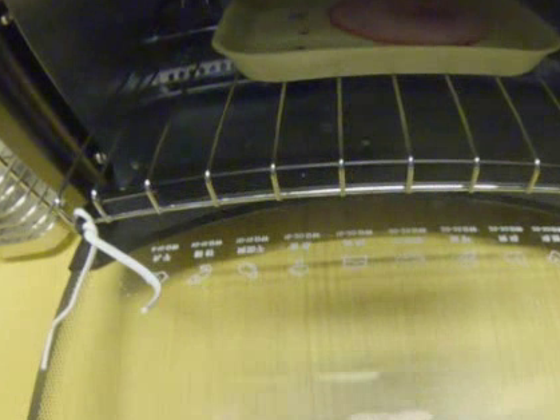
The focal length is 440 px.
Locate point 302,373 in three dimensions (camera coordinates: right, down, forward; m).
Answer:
(0.008, 0.077, 0.165)

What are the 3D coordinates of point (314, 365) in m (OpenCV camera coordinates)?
(0.013, 0.073, 0.166)

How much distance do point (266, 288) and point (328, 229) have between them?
45mm

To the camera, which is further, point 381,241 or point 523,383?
point 381,241

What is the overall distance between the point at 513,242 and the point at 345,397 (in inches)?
4.65

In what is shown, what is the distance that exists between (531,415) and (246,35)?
25.4 centimetres

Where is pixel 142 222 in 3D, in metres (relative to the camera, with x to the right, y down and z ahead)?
(-0.069, 0.004, 0.207)

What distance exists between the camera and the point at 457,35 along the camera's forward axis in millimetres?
192

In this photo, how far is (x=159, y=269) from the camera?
216 mm

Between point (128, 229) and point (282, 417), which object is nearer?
point (282, 417)

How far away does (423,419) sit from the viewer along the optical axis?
0.141 m

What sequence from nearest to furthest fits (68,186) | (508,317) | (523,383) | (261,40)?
(523,383) → (508,317) → (68,186) → (261,40)

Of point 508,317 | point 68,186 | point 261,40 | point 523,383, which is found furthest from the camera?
point 261,40

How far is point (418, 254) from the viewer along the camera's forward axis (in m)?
0.192

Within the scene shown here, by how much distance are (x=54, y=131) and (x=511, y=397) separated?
23.9cm

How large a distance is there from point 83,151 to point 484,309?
0.206 m

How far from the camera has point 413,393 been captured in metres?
0.149

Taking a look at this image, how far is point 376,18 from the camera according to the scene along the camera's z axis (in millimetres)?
211

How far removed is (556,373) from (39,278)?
295 millimetres

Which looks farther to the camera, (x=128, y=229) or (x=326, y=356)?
(x=128, y=229)

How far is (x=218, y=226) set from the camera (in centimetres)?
22.6

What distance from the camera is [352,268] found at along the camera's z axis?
19.4 centimetres

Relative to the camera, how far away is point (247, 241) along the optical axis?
0.709 ft
